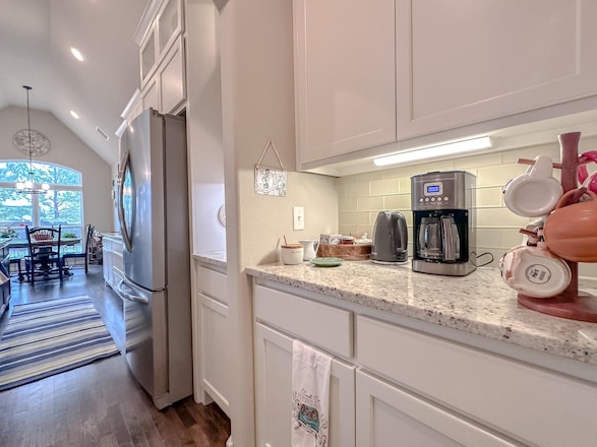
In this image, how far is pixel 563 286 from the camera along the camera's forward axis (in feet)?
1.89

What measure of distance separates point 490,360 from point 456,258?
1.50 ft

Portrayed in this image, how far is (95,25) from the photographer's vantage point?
3.09 meters

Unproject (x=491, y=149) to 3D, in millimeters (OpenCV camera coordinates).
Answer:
(753, -286, 1058)

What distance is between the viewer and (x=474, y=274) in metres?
0.99

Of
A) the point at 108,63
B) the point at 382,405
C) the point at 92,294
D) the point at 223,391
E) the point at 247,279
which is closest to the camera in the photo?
the point at 382,405

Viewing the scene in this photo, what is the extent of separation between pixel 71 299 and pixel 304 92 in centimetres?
448

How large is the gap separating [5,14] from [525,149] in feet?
20.1

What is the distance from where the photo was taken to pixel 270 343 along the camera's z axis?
115cm

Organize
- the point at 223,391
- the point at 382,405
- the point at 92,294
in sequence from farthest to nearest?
the point at 92,294
the point at 223,391
the point at 382,405

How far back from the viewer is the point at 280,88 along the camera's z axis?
4.47ft

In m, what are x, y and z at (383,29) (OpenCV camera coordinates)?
(0.32, -0.73, 1.03)

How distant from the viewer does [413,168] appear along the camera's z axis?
135 centimetres

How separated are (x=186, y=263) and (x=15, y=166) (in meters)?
7.93

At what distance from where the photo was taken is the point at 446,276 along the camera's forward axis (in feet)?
3.16

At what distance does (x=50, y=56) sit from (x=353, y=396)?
6.71 meters

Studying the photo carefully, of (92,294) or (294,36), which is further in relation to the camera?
(92,294)

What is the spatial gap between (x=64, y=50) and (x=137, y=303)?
14.7 feet

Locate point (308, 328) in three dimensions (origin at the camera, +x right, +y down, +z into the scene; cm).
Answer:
(4, 37, 96)

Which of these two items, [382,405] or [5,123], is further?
[5,123]

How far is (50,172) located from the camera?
23.2 ft

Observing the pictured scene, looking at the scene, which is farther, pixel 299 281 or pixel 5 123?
pixel 5 123

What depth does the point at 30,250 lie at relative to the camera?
503 centimetres
